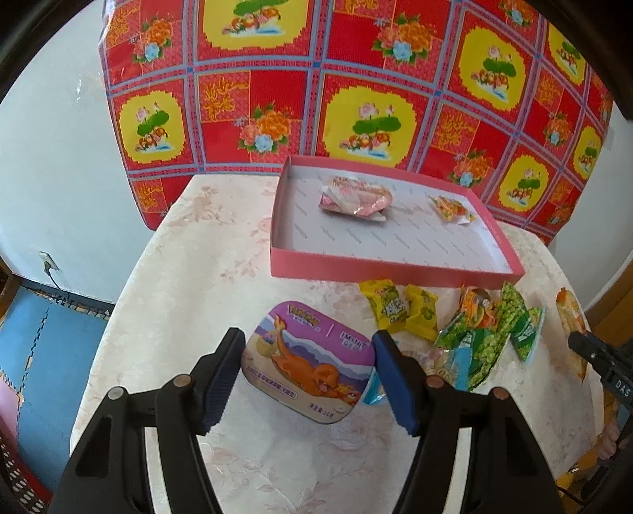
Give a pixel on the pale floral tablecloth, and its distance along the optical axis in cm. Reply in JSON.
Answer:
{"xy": [178, 277], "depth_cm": 18.2}

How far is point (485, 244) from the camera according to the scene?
10.18 inches

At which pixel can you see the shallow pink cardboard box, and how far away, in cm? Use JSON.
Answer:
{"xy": [396, 273], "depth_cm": 18.6}

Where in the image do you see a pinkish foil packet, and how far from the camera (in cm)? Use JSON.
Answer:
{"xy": [355, 197], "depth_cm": 22.0}

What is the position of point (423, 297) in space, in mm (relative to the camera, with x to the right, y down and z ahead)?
(92, 22, 173)

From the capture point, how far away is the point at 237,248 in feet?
0.694

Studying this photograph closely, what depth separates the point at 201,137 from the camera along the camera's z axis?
25.7 cm

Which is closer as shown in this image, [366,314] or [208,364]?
[208,364]

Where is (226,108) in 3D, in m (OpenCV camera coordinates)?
(-0.095, -0.192, 0.230)

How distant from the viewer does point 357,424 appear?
127mm

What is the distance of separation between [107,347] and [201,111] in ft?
0.894

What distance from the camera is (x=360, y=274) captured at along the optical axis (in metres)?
0.189

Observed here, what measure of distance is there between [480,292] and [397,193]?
17.4 centimetres

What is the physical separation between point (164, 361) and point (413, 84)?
1.177 ft

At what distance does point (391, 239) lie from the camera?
0.782ft

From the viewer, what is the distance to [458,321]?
0.151m

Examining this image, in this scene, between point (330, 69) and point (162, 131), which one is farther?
point (162, 131)

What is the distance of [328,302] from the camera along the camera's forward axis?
0.185 m

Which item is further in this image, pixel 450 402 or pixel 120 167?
pixel 120 167

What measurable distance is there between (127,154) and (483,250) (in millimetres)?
518
